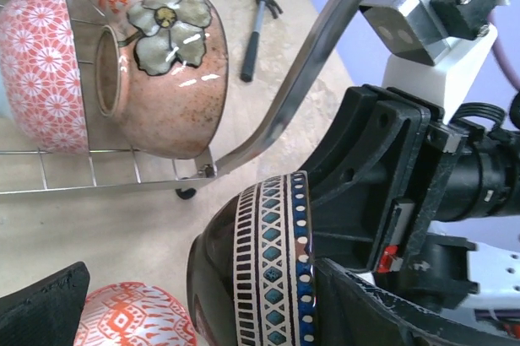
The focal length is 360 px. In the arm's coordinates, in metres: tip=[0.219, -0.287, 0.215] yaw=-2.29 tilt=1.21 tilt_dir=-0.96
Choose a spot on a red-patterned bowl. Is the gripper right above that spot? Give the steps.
Red-patterned bowl: pixel (26, 59)
Going straight down, the gripper lands at: (100, 292)
Offset right in the picture ≈ -0.076 m
Offset up in the picture ≈ 0.121 m
Picture right, in the arm's axes = (cos(yaw), sin(yaw)) = (cos(-2.29), sin(-2.29)) = (-0.659, -0.752)
Picture up, in the arm's axes = (-sin(yaw), cos(yaw)) = (0.752, -0.659)
Move = offset right * picture right + offset up * picture up = -0.076 * (-0.659, -0.752) + 0.121 * (0.752, -0.659) = (0.141, -0.023) m
New position = tip + move = (0.219, -0.287) + (0.141, -0.023) = (0.360, -0.310) m
Length of the move = sqrt(0.141^2 + (-0.023)^2) = 0.143 m
Lined up (within 0.02 m)? 0.143 >= 0.02, so no
